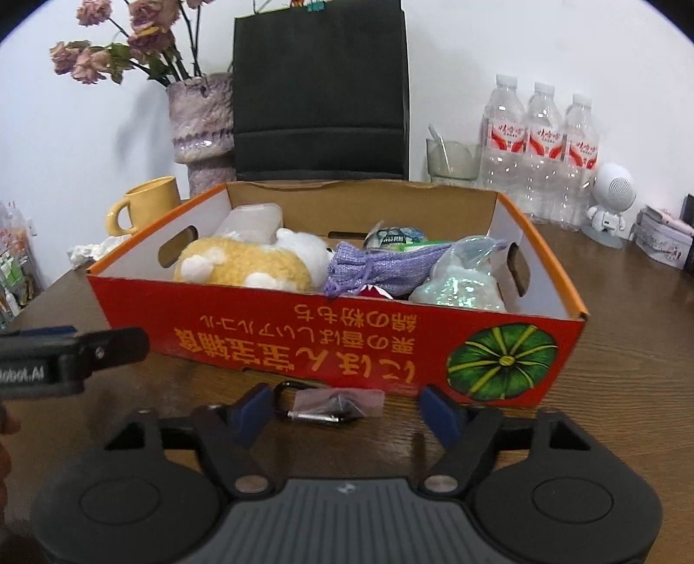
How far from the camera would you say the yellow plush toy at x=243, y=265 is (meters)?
Somewhere near 0.200 meters.
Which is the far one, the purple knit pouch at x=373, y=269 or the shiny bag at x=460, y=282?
That's the purple knit pouch.
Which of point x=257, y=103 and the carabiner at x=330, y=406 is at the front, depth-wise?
Closer: the carabiner at x=330, y=406
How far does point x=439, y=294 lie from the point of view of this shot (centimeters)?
Close to 19.0 centimeters.
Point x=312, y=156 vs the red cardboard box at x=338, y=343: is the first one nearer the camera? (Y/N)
N
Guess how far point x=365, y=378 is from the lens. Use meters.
Approximately 0.182 meters.
